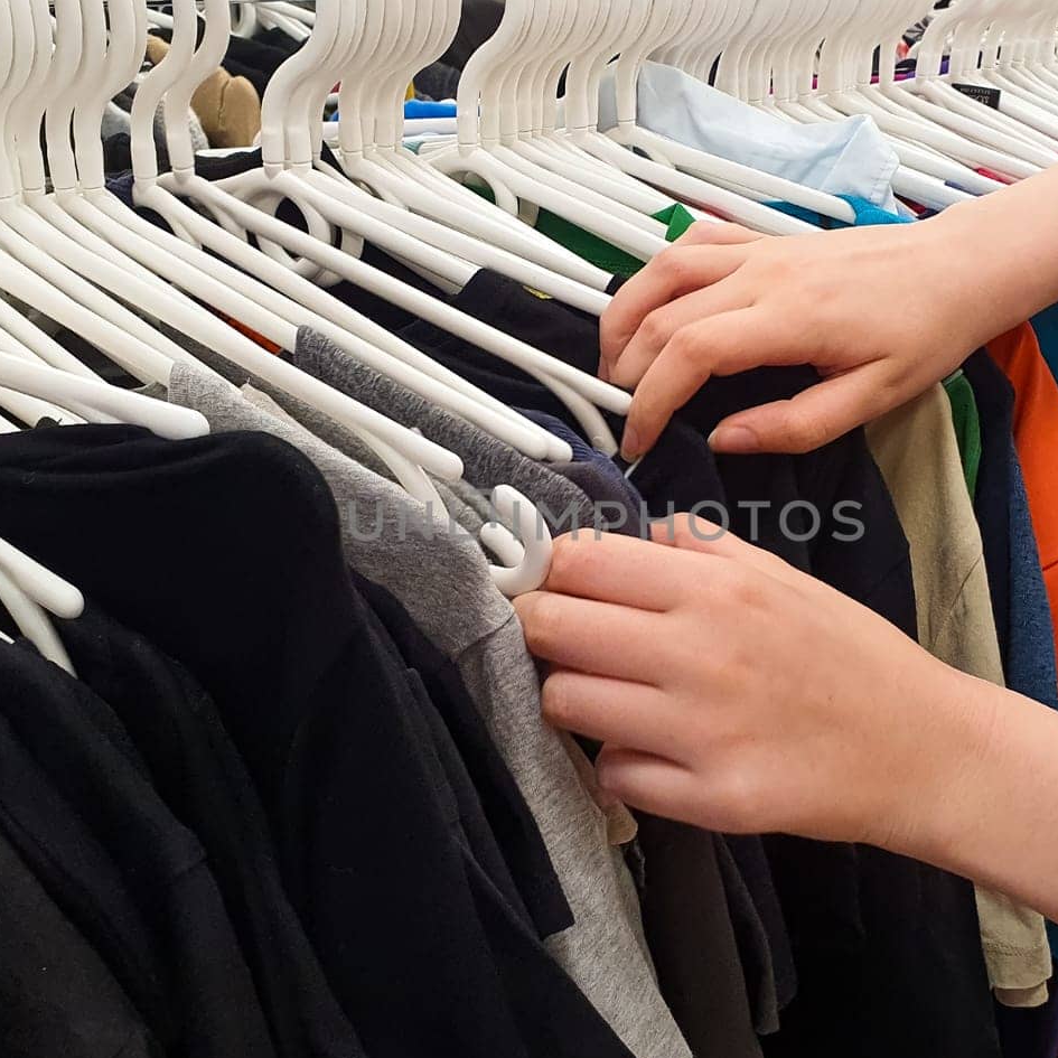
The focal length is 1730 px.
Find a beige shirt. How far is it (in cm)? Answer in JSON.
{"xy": [956, 634], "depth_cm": 89.5}
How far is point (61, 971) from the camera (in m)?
0.562
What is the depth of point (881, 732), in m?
0.694
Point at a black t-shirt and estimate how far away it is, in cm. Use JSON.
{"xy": [241, 873], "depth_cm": 63.1}
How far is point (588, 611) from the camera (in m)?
0.680
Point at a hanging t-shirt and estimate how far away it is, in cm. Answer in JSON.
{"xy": [508, 714], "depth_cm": 69.8}
